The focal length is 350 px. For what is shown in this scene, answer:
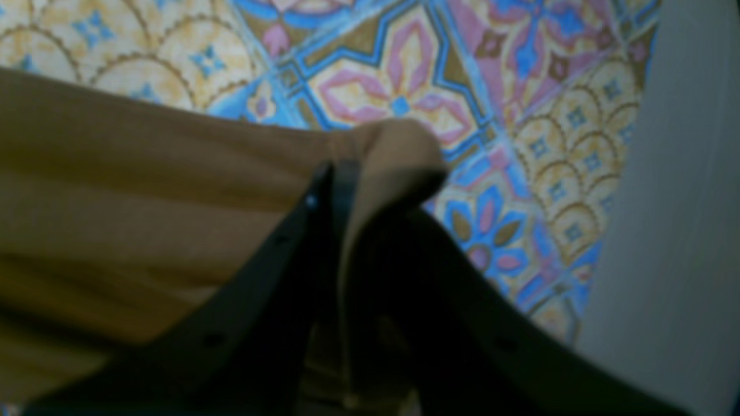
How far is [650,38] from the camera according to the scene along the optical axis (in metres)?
0.209

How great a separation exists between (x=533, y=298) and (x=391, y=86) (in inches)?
5.70

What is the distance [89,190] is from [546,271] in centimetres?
22.3

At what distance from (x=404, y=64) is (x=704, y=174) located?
0.230 meters

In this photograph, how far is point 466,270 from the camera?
7.7 cm

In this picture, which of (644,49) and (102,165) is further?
(644,49)

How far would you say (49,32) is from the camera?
12.2 centimetres

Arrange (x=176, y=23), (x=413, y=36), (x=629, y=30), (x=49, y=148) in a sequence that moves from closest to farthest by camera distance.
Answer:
(x=49, y=148), (x=176, y=23), (x=413, y=36), (x=629, y=30)

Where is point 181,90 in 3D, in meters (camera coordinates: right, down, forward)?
(-0.075, -0.047, 0.137)

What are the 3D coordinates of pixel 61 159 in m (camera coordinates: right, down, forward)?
(-0.102, -0.016, 0.111)

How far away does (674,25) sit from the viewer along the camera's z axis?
0.214m

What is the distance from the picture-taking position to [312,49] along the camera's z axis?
5.95 inches

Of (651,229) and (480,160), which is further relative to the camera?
(651,229)

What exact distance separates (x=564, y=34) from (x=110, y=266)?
23.4 centimetres

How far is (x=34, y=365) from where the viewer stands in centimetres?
11.4

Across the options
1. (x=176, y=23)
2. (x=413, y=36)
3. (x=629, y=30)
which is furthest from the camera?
(x=629, y=30)

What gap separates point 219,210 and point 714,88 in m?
0.311

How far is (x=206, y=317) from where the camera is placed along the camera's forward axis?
6.1 cm

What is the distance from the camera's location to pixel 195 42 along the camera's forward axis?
0.450ft

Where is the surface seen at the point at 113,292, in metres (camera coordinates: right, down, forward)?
(-0.091, 0.030, 0.119)

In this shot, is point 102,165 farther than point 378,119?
No

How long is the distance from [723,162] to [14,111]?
1.264 ft

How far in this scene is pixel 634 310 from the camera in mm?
238
